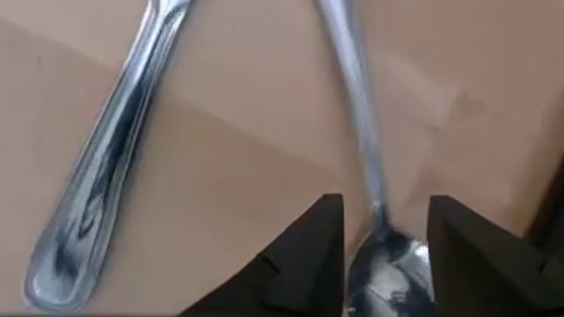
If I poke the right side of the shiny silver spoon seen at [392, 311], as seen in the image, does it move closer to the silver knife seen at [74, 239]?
Yes

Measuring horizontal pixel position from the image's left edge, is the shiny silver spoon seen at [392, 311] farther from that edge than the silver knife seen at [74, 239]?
Yes

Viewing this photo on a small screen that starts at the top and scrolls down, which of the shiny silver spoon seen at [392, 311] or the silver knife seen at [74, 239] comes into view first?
The silver knife

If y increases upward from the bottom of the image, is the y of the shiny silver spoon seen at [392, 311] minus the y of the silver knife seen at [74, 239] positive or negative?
Negative

